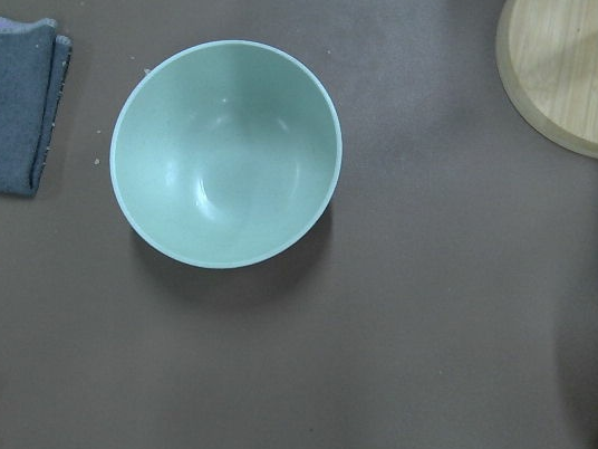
The range from the camera to pixel 322,170 is 30 centimeters.
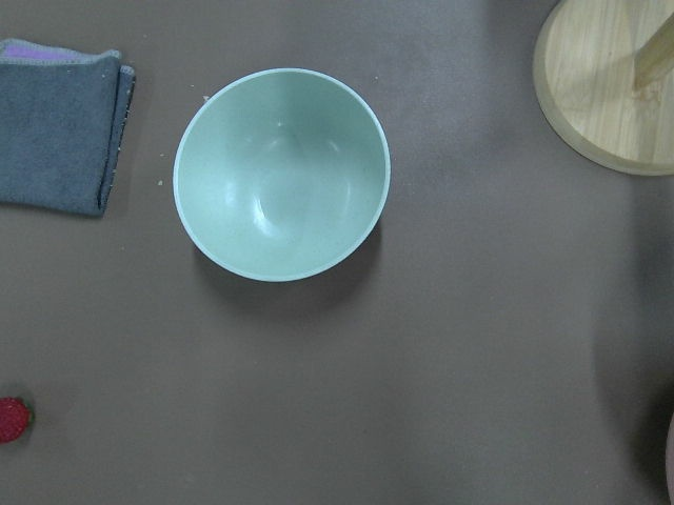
The range from the camera to pixel 434,79 is 35 centimeters.
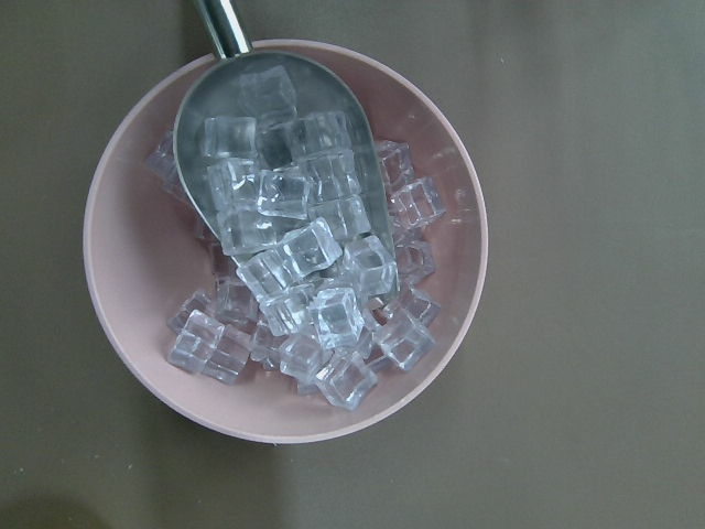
The range from the camera to pixel 619,304 is 35 centimeters.
